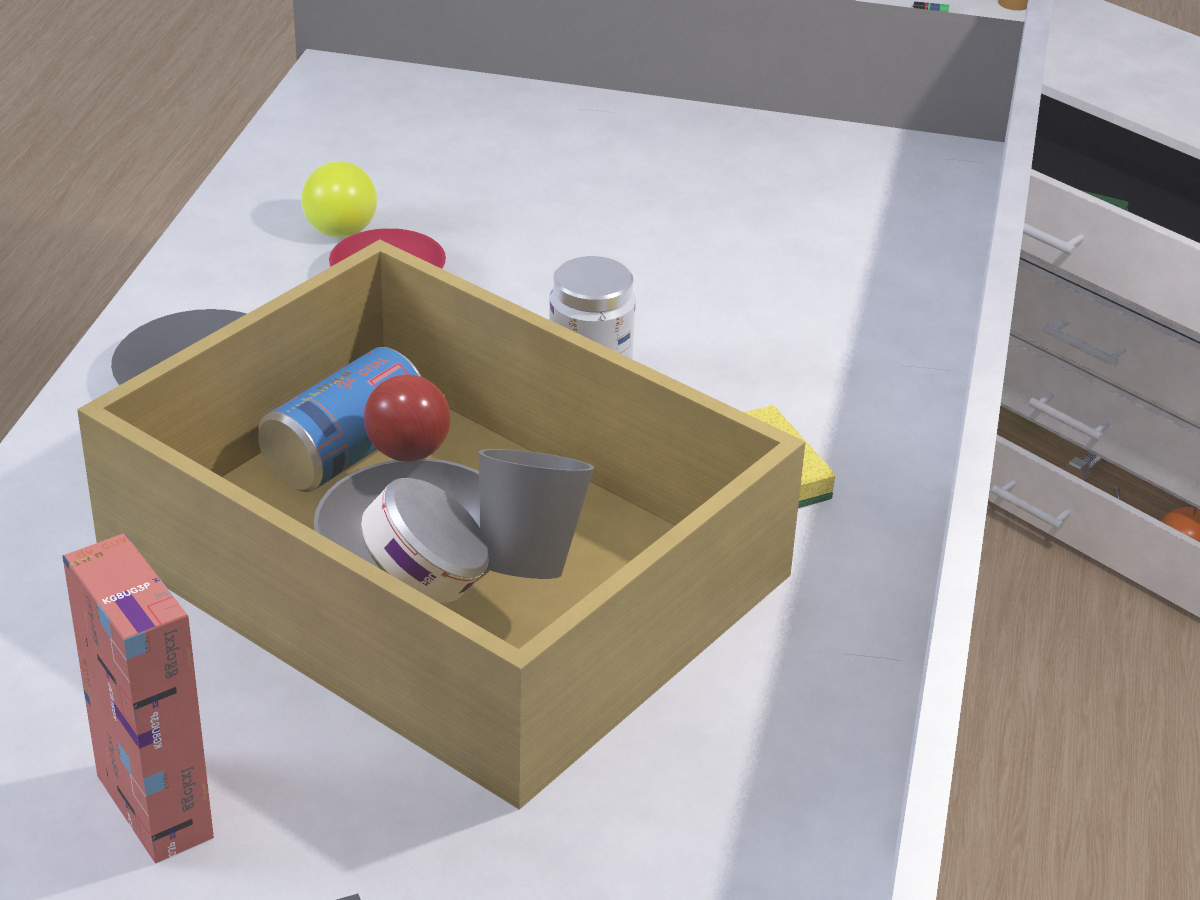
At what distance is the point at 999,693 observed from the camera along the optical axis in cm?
245.2

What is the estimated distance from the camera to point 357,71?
2.117m

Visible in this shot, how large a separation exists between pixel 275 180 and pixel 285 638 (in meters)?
0.659

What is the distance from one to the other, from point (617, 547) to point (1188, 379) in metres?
1.187

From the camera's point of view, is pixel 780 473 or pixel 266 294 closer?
pixel 780 473

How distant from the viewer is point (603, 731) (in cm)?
136.7

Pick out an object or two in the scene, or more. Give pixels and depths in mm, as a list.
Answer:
- box (140,695): 1190 mm
- cup (530,510): 1381 mm

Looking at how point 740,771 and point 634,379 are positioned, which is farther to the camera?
point 634,379

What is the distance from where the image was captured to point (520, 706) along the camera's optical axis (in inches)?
49.71

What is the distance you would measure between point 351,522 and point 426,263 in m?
0.222

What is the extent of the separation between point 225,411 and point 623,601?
0.391 m

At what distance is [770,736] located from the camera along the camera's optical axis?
1375 millimetres

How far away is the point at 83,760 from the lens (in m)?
1.338

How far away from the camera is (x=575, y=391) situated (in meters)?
1.545

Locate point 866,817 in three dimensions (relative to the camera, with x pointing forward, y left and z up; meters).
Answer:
(1.320, -0.168, -0.231)

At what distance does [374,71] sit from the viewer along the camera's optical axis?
2118 mm

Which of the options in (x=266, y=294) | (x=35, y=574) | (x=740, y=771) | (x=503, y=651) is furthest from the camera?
(x=266, y=294)

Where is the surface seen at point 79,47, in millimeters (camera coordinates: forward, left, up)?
(3710, 921, 712)
